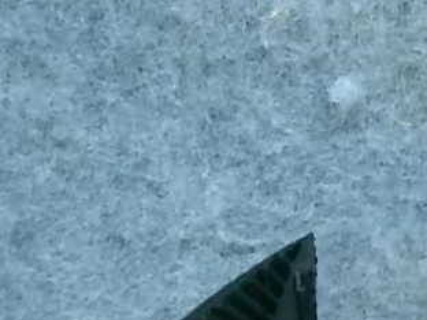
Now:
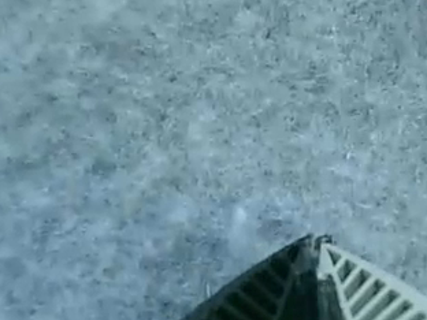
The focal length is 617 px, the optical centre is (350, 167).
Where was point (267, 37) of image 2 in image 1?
out of view
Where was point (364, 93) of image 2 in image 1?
out of view
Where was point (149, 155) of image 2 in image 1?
out of view
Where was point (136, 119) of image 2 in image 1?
out of view
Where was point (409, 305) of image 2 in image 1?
on the gripper
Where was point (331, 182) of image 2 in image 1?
out of view
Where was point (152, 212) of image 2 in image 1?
out of view
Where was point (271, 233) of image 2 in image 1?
out of view
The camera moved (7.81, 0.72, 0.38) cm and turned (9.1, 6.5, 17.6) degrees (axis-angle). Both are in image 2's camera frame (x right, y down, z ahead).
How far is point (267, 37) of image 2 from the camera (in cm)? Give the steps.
In image 1: out of view, so can't triangulate
Depth by eye ≈ 13.4 cm
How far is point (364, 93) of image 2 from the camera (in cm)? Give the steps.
In image 1: out of view, so can't triangulate
Depth by eye ≈ 13.3 cm
